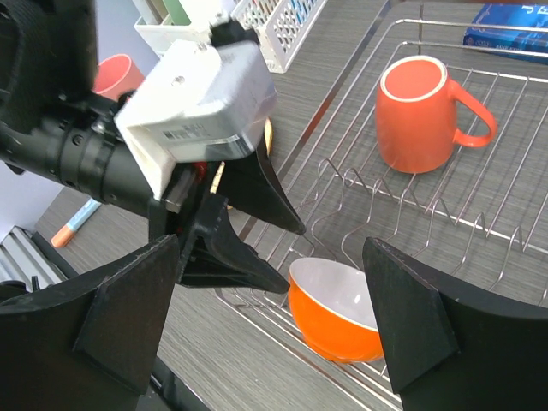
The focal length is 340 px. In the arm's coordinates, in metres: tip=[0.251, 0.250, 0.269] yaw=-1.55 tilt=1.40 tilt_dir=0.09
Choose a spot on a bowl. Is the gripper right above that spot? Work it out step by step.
Bowl: at (330, 300)
Going straight down, the gripper lands at: (335, 305)
Error right in the picture ≈ -0.005 m
Error up in the picture ≈ 0.005 m
Picture right, in the arm's axes = (cos(yaw), sin(yaw)) = (cos(-1.55), sin(-1.55)) = (0.021, -1.000)
Picture up, in the arm's axes = (-sin(yaw), cos(yaw)) = (1.000, 0.021)
Move = error right × picture right + error up × picture up = -0.005 × (0.021, -1.000) + 0.005 × (1.000, 0.021) = (0.005, 0.005) m
Goal = tip + move = (0.251, 0.250) + (0.005, 0.005) = (0.256, 0.255) m
Distance to move = √(0.005² + 0.005²) = 0.007 m
Lined up (within 0.02 m)? 0.007 < 0.02, so yes
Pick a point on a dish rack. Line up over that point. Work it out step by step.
Dish rack: at (471, 217)
Going straight down, the gripper lands at: (335, 305)
Error right in the picture ≈ 0.127 m
Error up in the picture ≈ 0.107 m
Picture right, in the arm's axes = (cos(yaw), sin(yaw)) = (cos(-1.55), sin(-1.55)) = (0.021, -1.000)
Picture up, in the arm's axes = (-sin(yaw), cos(yaw)) = (1.000, 0.021)
Move = error right × picture right + error up × picture up = 0.127 × (0.021, -1.000) + 0.107 × (1.000, 0.021) = (0.110, -0.125) m
Goal = tip + move = (0.251, 0.250) + (0.110, -0.125) = (0.361, 0.125) m
Distance to move = √(0.110² + (-0.125)²) = 0.167 m
Lined up before the move (within 0.02 m)? 0.167 ≥ 0.02, so no
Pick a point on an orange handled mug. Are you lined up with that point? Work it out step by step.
Orange handled mug: at (417, 98)
Going straight down, the gripper lands at: (335, 305)
Error right in the picture ≈ 0.090 m
Error up in the picture ≈ 0.169 m
Picture right, in the arm's axes = (cos(yaw), sin(yaw)) = (cos(-1.55), sin(-1.55)) = (0.021, -1.000)
Picture up, in the arm's axes = (-sin(yaw), cos(yaw)) = (1.000, 0.021)
Move = error right × picture right + error up × picture up = 0.090 × (0.021, -1.000) + 0.169 × (1.000, 0.021) = (0.171, -0.086) m
Goal = tip + move = (0.251, 0.250) + (0.171, -0.086) = (0.422, 0.164) m
Distance to move = √(0.171² + (-0.086)²) = 0.191 m
Lined up (within 0.02 m)? 0.191 ≥ 0.02, so no
